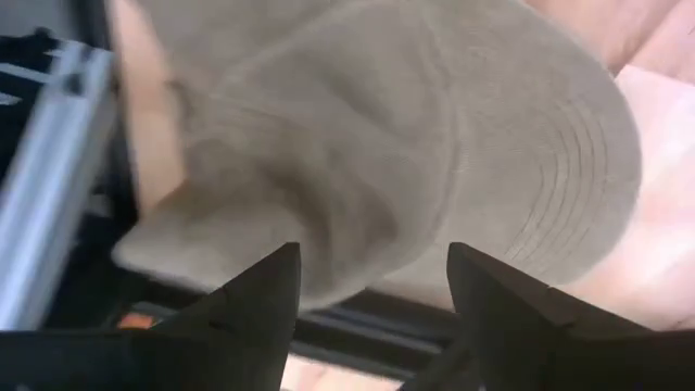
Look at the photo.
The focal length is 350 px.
- Now find how far the spot at (x=207, y=111) is from the tan hat at (x=413, y=153). Use inches.
- Approx. 3.7 inches.
- At what distance from the camera does the spot at (x=33, y=328) appear? Use inches.
- Approx. 6.2 inches.
- Please report the distance between the lens and the tan hat at (x=413, y=153). Use inches.
- Approx. 6.1 inches.
- At what distance from the camera does the spot at (x=350, y=343) appear? Use inches.
- Approx. 9.2 inches.
